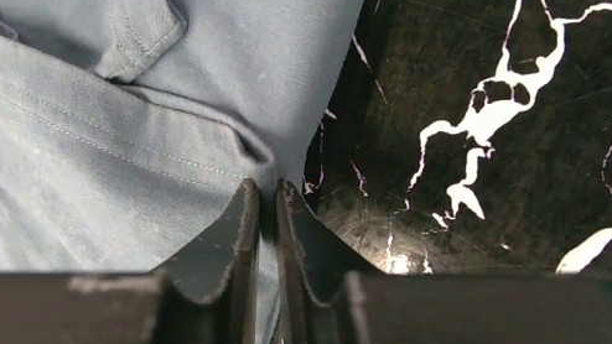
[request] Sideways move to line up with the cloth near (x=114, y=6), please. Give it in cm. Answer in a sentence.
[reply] Centering the tool tip on the cloth near (x=114, y=6) calls for a sideways translation of 5.7 cm to the left.
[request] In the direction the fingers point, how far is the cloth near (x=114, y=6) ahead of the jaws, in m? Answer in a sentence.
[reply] For the fingertips to be even with the cloth near (x=114, y=6), the arm must advance 0.069 m.
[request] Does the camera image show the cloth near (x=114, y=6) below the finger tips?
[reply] No.
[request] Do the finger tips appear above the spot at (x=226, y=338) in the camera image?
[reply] Yes.
